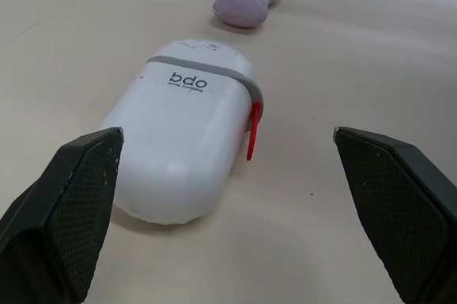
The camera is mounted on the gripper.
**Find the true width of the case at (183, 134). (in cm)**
It measures about 6.1cm.

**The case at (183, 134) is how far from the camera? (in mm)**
Approximately 130mm.

